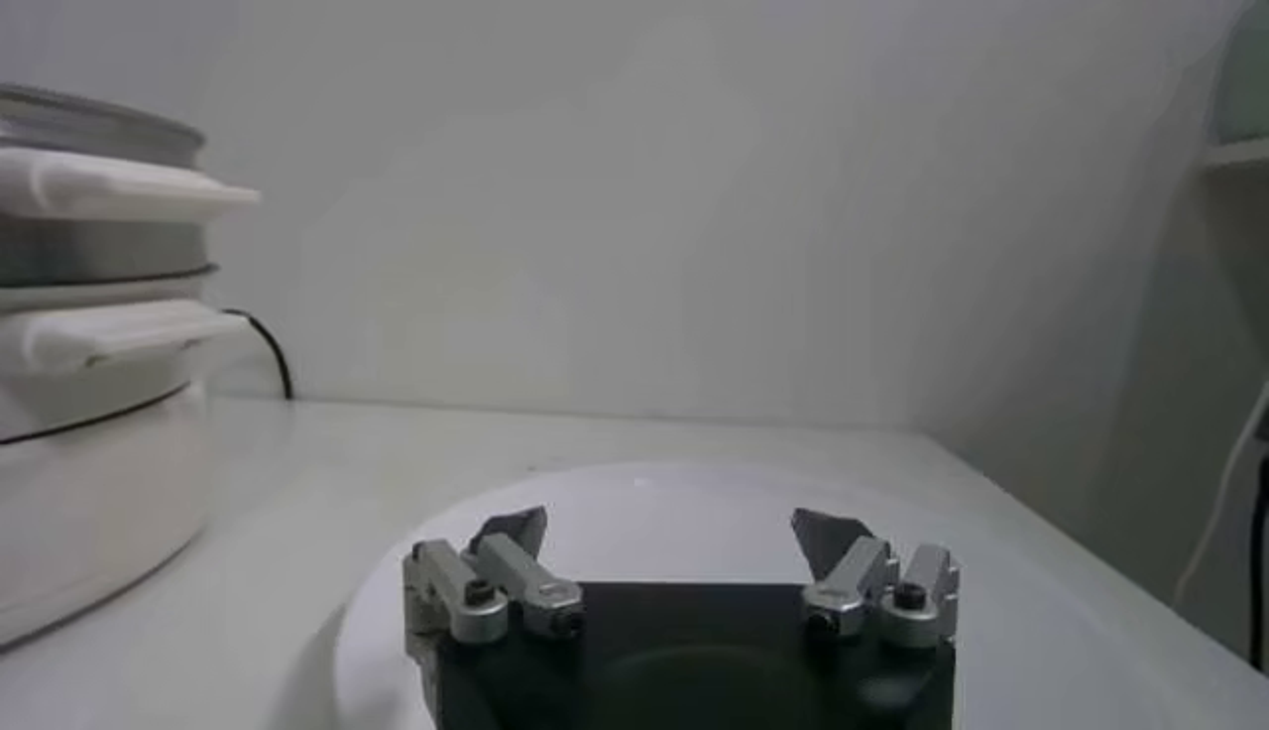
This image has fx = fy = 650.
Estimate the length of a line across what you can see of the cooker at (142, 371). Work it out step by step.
True span ≈ 21.9 cm
Opposite edges: (142, 112), (142, 578)
Span in the image = 578 - 112 = 466 px
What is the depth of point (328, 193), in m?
0.599
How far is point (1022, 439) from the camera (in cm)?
65.2
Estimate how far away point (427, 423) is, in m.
0.592
